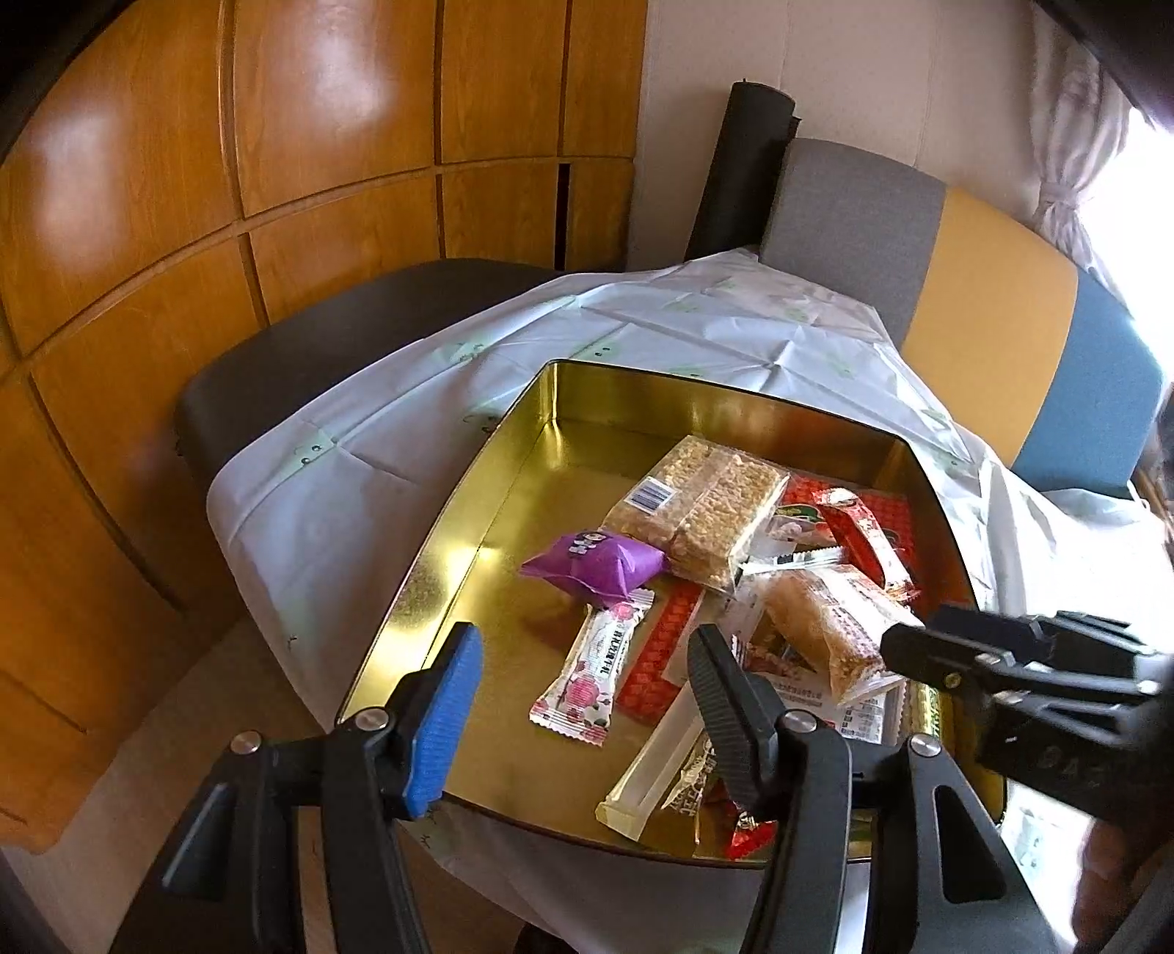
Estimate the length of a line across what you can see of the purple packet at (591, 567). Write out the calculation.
Real size: about 3.5 cm
Edge pixels: (578, 600), (607, 531)
Size in pixels = sqrt((607 - 578)^2 + (600 - 531)^2) = 75 px
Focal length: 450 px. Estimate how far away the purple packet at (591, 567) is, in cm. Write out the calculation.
Distance = focal length * real size / size in pixels = 450 * 3.5 / 75 = 21.0 cm
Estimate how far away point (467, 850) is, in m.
0.14
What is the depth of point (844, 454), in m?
0.29
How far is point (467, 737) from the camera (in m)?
0.17
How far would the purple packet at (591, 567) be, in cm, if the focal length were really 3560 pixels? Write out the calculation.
Distance = focal length * real size / size in pixels = 3560 * 3.5 / 75 = 166.1 cm
